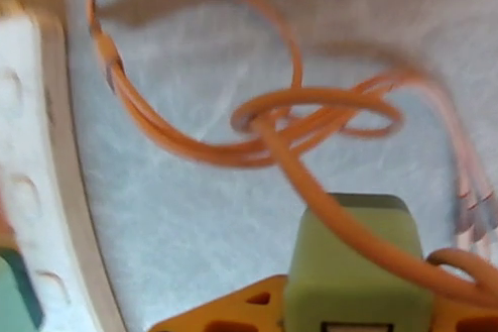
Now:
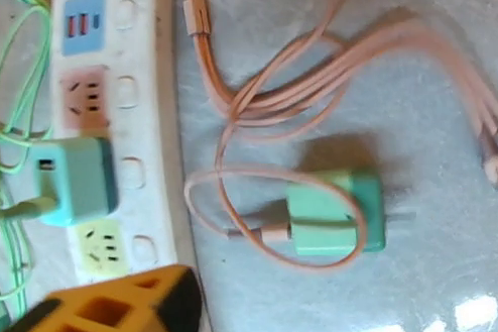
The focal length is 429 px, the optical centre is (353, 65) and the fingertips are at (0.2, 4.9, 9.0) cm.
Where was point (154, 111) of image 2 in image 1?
[61, 221]
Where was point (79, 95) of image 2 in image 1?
out of view
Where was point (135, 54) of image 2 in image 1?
[28, 150]
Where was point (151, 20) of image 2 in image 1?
[40, 104]
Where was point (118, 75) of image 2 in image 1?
[13, 174]
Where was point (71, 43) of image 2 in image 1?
out of view
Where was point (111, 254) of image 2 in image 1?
out of view
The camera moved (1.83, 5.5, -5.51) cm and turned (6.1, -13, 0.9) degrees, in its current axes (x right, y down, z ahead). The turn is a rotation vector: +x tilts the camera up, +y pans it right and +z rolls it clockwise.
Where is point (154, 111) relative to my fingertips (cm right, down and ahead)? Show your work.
In image 1: (61, 221)
Lens distortion: too large to triangulate
Estimated depth ~ 19.8 cm
Right of the camera ~ -10.1 cm
Down from the camera ~ 2.3 cm
From the fingertips = (right, down, depth) - fingertips = (-10.1, 2.3, 19.8) - (0.2, 4.9, 9.0) = (-10.3, -2.6, 10.8) cm
Between the fingers? no
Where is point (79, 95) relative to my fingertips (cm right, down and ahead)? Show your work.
In image 1: out of view, so can't triangulate
Estimated depth ~ 19.9 cm
Right of the camera ~ -15.3 cm
Down from the camera ~ 1.6 cm
From the fingertips = (right, down, depth) - fingertips = (-15.3, 1.6, 19.9) - (0.2, 4.9, 9.0) = (-15.5, -3.3, 10.9) cm
Between the fingers? no
